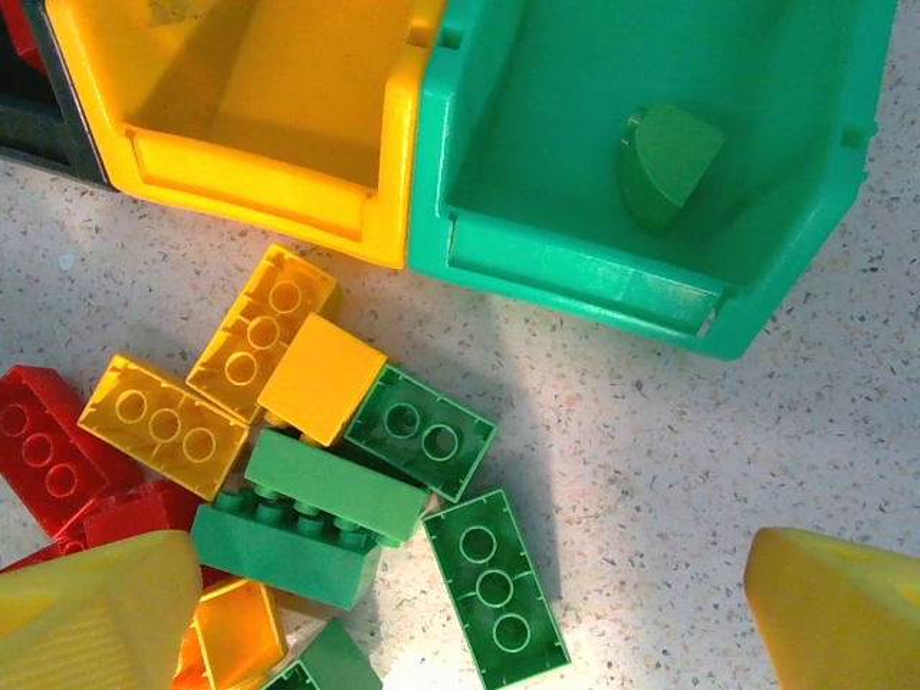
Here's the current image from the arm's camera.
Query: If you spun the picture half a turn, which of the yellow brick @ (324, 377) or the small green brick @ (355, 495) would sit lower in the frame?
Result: the yellow brick
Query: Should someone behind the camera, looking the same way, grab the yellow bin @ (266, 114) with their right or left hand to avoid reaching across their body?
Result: left
